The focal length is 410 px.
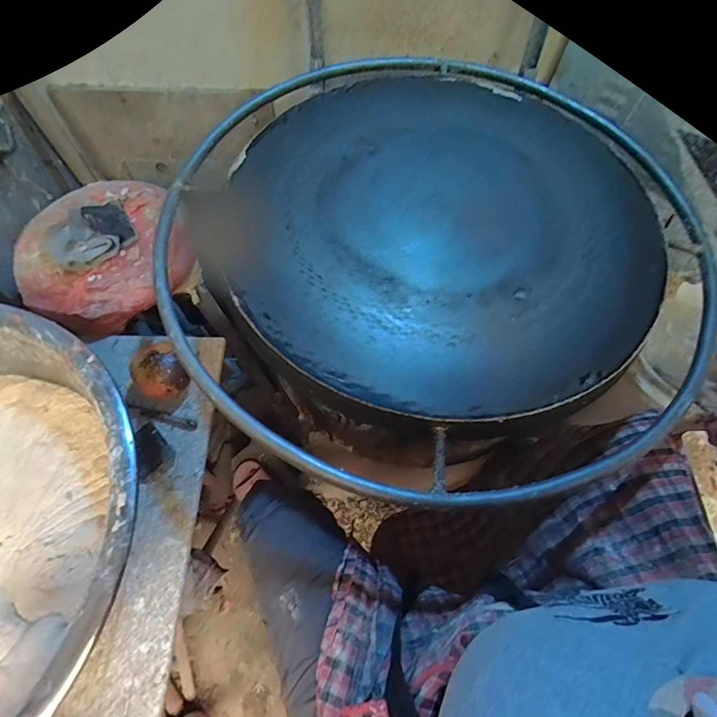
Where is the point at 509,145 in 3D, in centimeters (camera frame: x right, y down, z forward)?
(26.3, -37.1, 72.1)

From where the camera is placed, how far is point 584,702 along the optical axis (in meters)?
0.195

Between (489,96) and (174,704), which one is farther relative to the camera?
(174,704)

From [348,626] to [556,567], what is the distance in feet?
0.885

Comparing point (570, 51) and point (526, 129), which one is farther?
point (570, 51)

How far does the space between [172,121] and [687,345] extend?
124.9 cm

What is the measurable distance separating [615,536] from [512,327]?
0.280m

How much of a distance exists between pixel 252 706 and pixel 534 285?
1199 millimetres

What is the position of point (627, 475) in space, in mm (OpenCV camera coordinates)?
(342, 149, 528)

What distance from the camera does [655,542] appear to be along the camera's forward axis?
1.576 feet

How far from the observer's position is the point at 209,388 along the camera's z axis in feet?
1.612

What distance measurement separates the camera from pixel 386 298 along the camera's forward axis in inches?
21.10

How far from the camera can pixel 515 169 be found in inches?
28.58

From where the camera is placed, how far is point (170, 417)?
67.8 centimetres

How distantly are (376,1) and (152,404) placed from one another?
878mm

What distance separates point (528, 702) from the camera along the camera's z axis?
20.1 cm

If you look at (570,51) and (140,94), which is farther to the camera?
(140,94)

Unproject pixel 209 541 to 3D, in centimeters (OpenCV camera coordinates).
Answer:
(-40.2, 49.4, 112.2)

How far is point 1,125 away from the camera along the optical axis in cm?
88.8

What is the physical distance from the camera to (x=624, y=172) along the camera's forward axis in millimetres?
686

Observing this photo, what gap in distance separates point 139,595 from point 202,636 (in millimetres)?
661

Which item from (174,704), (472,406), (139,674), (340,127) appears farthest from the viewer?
(174,704)

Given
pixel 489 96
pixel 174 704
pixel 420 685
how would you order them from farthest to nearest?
pixel 174 704
pixel 489 96
pixel 420 685
